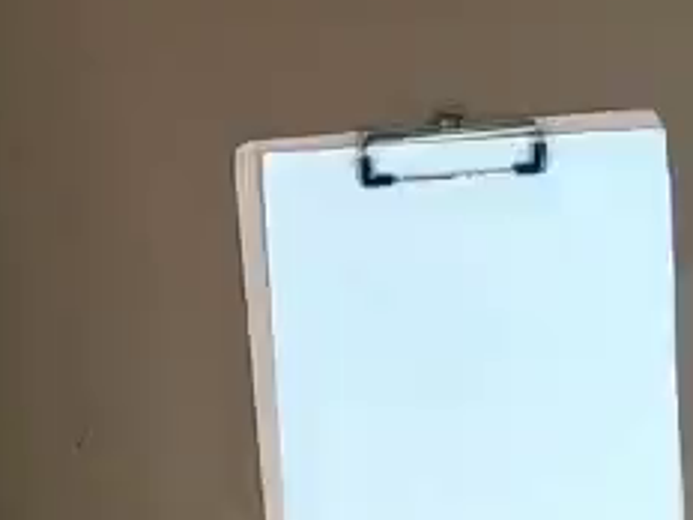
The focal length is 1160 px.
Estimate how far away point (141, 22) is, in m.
0.587
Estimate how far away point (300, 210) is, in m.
0.592
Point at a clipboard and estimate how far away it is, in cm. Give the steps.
Location: (458, 282)
Edge pixels: (256, 431), (676, 396)
Size in the image = sqrt((676 - 256)^2 + (431 - 396)^2) = 421 px
True size ≈ 22.1 cm
Distance = focal length * true size / size in the image = 1160 * 22.1 / 421 = 60.9 cm
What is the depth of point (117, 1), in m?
0.586
